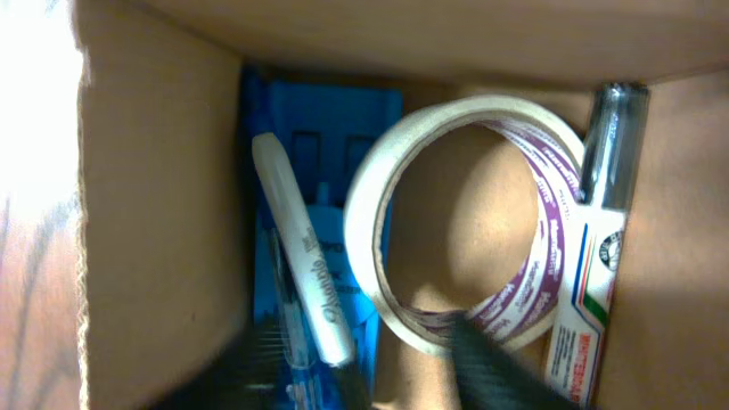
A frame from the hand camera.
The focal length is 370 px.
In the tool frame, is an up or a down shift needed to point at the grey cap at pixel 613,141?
up

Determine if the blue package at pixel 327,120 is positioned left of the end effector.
yep

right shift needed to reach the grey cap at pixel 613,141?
yep

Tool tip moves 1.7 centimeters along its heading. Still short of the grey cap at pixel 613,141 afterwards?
yep

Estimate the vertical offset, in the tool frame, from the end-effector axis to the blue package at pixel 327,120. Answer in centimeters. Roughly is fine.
up: 4 centimeters

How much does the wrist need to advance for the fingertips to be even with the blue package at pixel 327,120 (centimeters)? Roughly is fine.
7 centimeters

